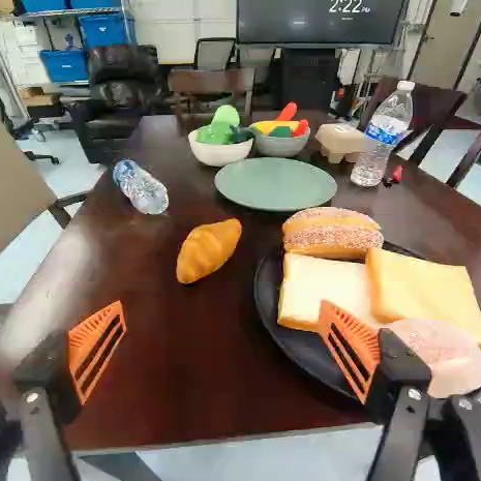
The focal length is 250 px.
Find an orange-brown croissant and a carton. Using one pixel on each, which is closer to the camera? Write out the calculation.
Orange-brown croissant: at (208, 250), depth ≈ 32.1 cm
Carton: at (341, 142), depth ≈ 60.4 cm
Comparison: 32.1 < 60.4
Answer: orange-brown croissant
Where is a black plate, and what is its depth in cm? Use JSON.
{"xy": [310, 357], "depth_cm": 23.9}
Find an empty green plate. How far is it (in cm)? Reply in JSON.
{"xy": [274, 183], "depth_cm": 53.3}
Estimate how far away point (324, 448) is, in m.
0.753
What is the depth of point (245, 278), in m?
0.330
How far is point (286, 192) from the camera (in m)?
0.505
